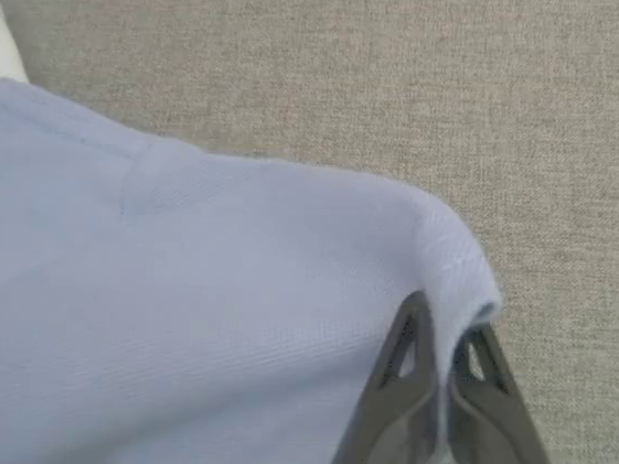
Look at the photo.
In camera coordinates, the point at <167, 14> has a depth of 0.219 m.
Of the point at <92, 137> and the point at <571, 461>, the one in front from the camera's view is the point at <571, 461>.
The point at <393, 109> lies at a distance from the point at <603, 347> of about 0.098 m.
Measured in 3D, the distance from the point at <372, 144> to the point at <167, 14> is 0.099 m.
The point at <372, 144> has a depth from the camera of 0.175 m.
